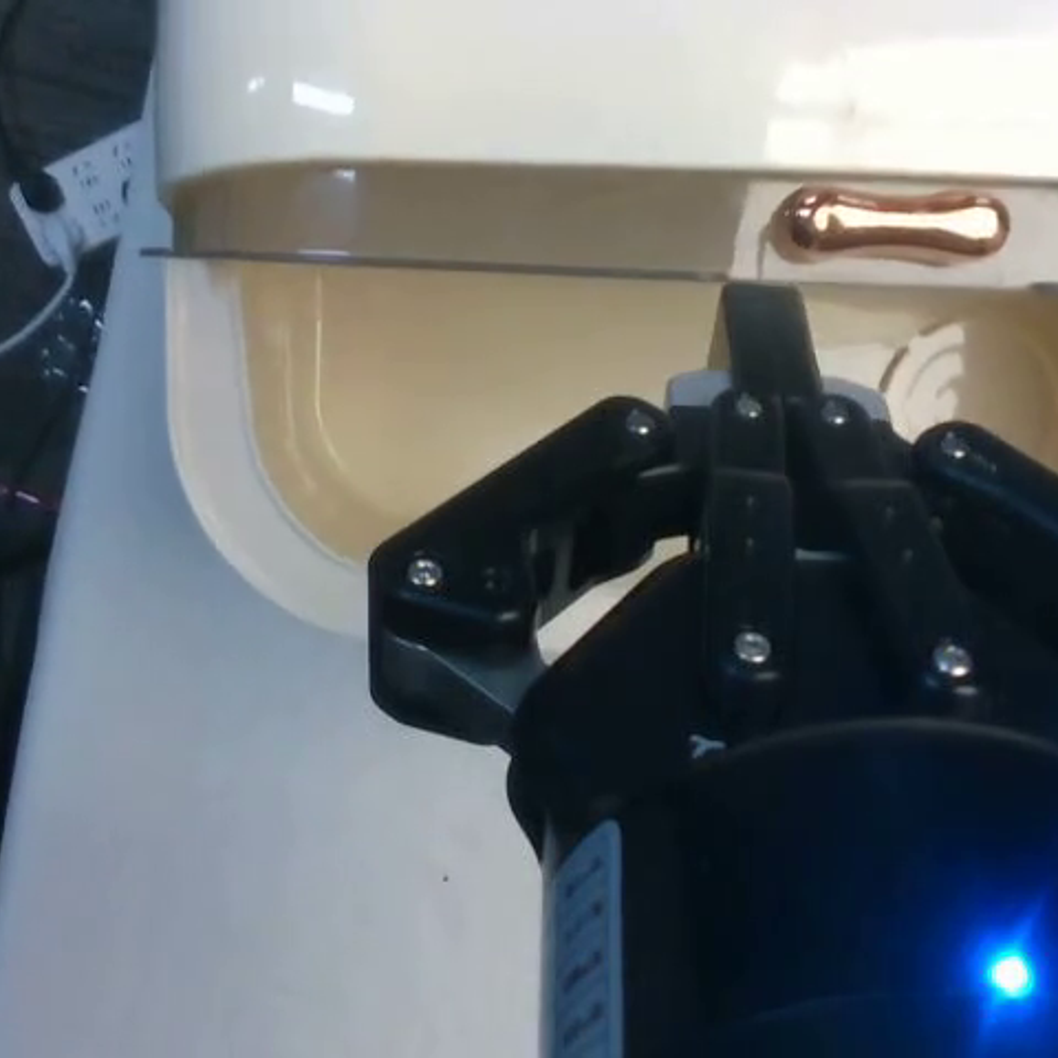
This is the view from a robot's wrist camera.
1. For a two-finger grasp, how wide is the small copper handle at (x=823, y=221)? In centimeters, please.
roughly 1.3 cm
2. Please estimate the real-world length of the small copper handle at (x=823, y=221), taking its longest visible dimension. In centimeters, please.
roughly 4.7 cm
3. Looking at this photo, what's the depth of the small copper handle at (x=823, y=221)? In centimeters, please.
roughly 27.1 cm
